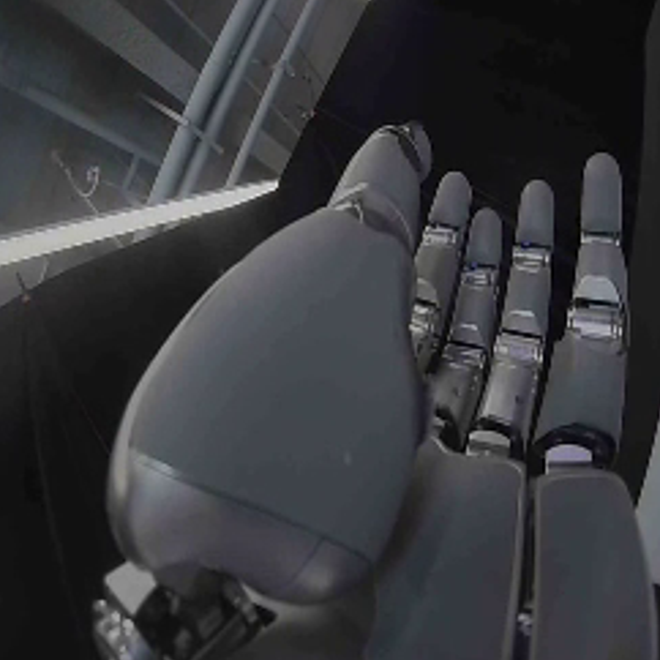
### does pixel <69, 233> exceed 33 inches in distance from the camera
yes

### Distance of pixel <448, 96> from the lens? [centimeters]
~121.0 centimeters

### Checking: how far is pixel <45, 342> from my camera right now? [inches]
~34.8 inches

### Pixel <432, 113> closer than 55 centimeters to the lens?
no

